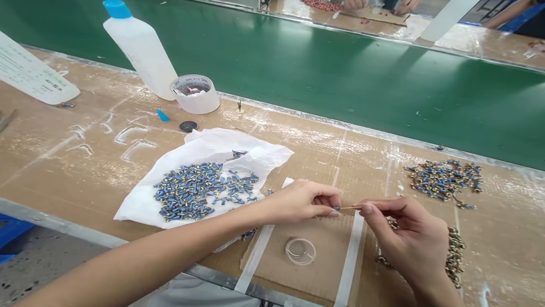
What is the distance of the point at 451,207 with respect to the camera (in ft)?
0.993

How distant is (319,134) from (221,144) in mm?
207

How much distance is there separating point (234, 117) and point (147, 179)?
229 millimetres

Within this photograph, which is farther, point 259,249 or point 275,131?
point 275,131

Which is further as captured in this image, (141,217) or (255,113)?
(255,113)

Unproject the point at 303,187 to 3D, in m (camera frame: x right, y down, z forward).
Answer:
(0.043, 0.061, 0.227)

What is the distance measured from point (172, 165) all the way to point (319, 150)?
276 mm

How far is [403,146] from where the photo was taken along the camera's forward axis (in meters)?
0.377

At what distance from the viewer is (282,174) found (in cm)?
30.5

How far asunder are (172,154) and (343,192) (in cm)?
31.1

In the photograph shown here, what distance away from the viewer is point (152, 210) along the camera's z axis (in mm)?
236

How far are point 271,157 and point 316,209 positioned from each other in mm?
127

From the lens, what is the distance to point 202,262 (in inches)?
8.46

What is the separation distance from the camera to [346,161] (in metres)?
0.336

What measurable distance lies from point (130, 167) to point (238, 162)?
0.190 metres

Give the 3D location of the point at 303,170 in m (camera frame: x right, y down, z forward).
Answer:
(0.058, 0.042, 0.317)

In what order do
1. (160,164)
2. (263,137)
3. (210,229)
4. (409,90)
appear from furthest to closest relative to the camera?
(409,90)
(263,137)
(160,164)
(210,229)

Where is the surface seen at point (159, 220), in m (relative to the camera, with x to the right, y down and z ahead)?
(-0.165, 0.130, 0.232)

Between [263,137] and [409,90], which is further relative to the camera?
[409,90]

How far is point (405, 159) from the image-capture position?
0.353 metres

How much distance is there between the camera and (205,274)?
20.8 cm

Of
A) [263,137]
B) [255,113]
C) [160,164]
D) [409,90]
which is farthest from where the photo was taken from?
[409,90]

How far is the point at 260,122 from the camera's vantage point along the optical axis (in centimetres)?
37.7
